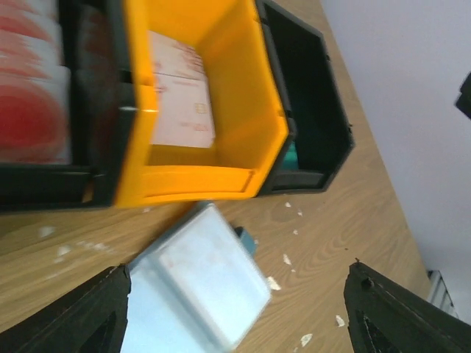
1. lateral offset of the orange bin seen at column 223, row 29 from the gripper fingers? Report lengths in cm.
About 1.1 cm to the left.
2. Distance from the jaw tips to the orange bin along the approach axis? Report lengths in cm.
21.8 cm or so.
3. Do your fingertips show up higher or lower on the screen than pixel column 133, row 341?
In the photo, the fingertips appear higher than pixel column 133, row 341.
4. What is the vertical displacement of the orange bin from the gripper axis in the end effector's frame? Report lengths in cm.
Just 8.3 cm up.
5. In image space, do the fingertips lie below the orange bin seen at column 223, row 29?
Yes.
